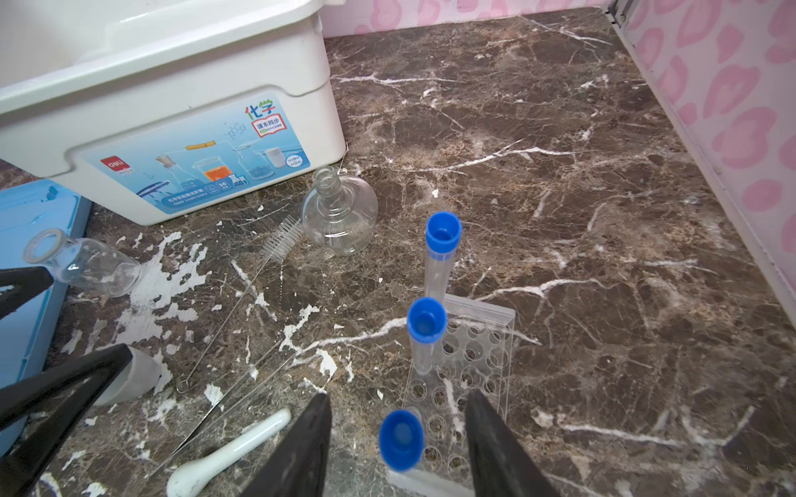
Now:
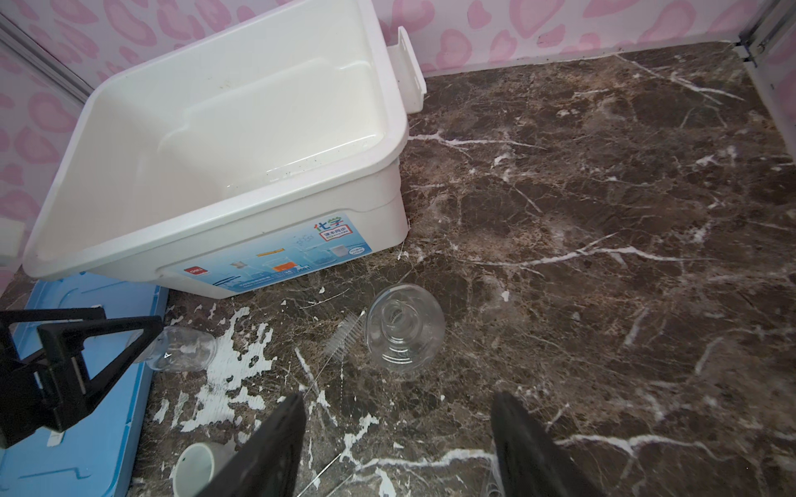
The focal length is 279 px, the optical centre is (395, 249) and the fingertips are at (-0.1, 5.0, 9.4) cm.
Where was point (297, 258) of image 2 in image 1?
[230, 161]
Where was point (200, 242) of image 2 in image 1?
[117, 112]
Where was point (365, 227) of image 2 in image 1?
[299, 123]
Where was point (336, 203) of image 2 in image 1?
[265, 76]
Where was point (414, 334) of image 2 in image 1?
[349, 206]
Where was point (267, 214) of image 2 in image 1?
[190, 77]
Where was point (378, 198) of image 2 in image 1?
[307, 77]
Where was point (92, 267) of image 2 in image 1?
out of view
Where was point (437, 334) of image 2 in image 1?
[372, 207]
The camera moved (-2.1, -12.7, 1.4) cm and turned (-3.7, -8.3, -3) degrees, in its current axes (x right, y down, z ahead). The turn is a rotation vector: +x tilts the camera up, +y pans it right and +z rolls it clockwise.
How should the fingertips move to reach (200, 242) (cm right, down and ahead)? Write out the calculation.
In image 1: (117, 112)
Lens distortion: small
Corrected for the turn = (117, 112) rotated by (3.7, 8.3, 3) degrees = (187, 95)
Parallax in y = 95 - 242 = -147 px
Pixels from centre = 95 - 249 = -154 px
Depth = (focal length * move down - pixels from centre * move ahead) / parallax = (279 * (-12.7) - (-154) * 1.4) / (-147) = (-3543.3 - (-215.6)) / (-147) = -3327.7 / (-147) = 22.6 cm
Right of the camera = (x - centre x) * depth / focal length = (200 - 395) * 22.6 / 279 = -15.8 cm
Down from the camera = (y - centre y) * depth / focal length = (242 - 249) * 22.6 / 279 = -0.6 cm
From the fingertips = (right, down, depth) - fingertips = (-15.8, -0.6, 22.6) - (-0.1, 5.0, 9.4) = (-15.7, -5.6, 13.2) cm
Between the fingers? no
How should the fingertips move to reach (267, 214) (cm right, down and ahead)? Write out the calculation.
In image 1: (190, 77)
Lens distortion: small
Corrected for the turn = (190, 77) rotated by (3.7, 8.3, 3) degrees = (249, 59)
Parallax in y = 59 - 214 = -155 px
Pixels from centre = 59 - 249 = -190 px
Depth = (focal length * move down - pixels from centre * move ahead) / parallax = (279 * (-12.7) - (-190) * 1.4) / (-155) = (-3543.3 - (-266)) / (-155) = -3277.3 / (-155) = 21.1 cm
Right of the camera = (x - centre x) * depth / focal length = (267 - 395) * 21.1 / 279 = -9.7 cm
Down from the camera = (y - centre y) * depth / focal length = (214 - 249) * 21.1 / 279 = -2.6 cm
From the fingertips = (right, down, depth) - fingertips = (-9.7, -2.6, 21.1) - (-0.1, 5.0, 9.4) = (-9.6, -7.6, 11.7) cm
Between the fingers? no
